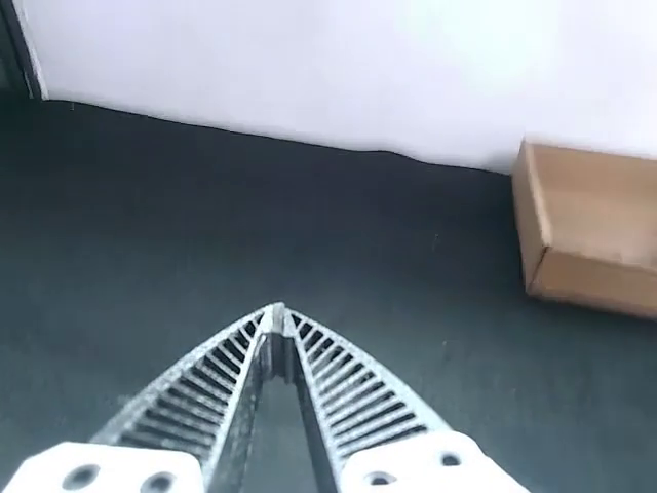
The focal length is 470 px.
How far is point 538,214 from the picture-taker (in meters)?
0.37

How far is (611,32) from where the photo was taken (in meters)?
0.39

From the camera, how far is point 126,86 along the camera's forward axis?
0.53 metres

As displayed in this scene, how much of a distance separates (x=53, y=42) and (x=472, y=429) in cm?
56.0

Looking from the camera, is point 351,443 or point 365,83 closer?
point 351,443

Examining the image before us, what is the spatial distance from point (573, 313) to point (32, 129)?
21.78 inches

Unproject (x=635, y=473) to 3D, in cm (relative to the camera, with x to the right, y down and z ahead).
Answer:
(17.5, 13.0, 25.5)

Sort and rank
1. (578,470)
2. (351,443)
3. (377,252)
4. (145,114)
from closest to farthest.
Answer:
(351,443), (578,470), (377,252), (145,114)

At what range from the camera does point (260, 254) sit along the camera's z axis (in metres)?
0.37

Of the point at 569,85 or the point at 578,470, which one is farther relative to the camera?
the point at 569,85

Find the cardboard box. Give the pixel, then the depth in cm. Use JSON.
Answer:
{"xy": [590, 241], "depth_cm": 40.7}

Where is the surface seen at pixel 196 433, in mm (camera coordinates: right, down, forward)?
(-23, 36, 86)

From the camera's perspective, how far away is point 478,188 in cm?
47.9

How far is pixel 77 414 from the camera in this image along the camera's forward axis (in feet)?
0.86

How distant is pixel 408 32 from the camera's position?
0.42 m

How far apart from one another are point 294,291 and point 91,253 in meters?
0.16

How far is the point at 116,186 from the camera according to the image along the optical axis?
43.7cm

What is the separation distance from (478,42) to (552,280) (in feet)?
0.73
